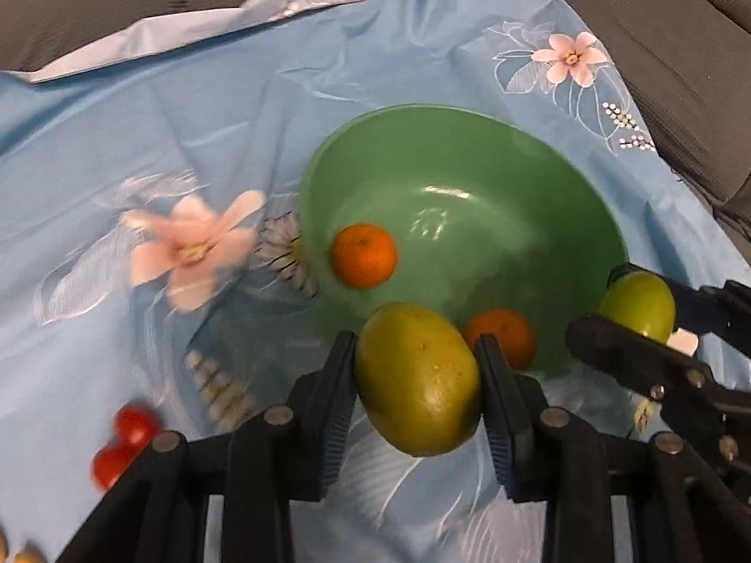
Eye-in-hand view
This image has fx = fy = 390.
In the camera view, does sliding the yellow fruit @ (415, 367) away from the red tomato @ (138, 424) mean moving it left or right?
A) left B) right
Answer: B
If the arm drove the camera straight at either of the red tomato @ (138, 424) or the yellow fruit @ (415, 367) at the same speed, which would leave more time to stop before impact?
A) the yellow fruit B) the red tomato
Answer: B
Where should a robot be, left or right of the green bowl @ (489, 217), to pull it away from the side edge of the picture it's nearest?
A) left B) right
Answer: A
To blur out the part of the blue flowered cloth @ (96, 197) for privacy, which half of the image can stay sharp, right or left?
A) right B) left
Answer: A
